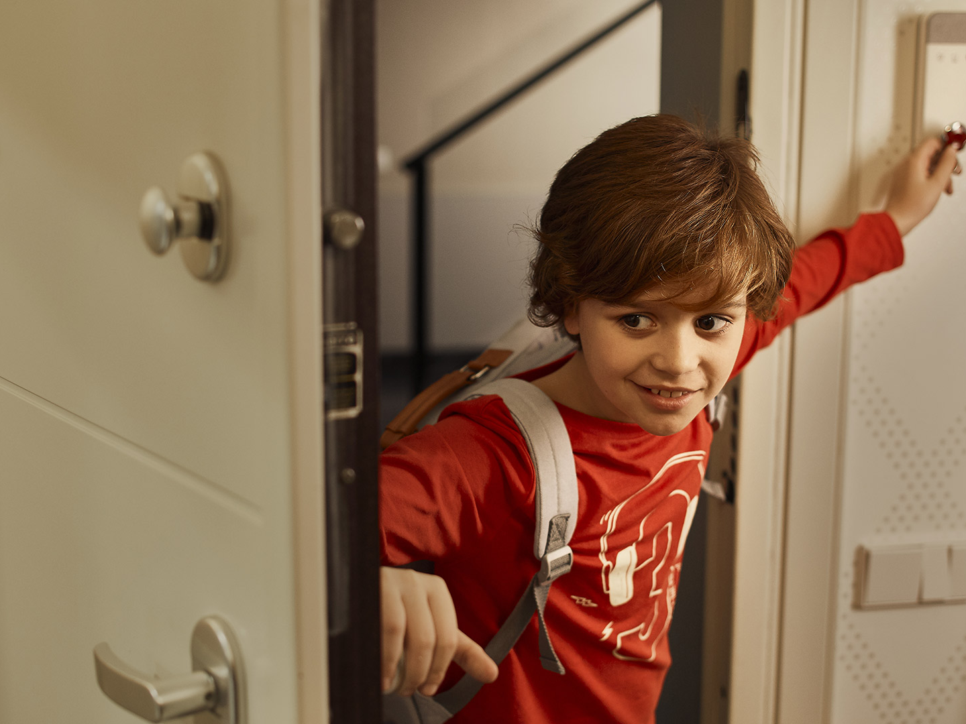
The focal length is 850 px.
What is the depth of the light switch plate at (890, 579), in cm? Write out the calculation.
Opposite edges: (890, 544), (890, 605)
Real span ≈ 9.6 cm
Span in the image = 605 - 544 = 61 px
Depth = focal length × real span / span in the image = 850 × 9.6 / 61 = 133.8 cm
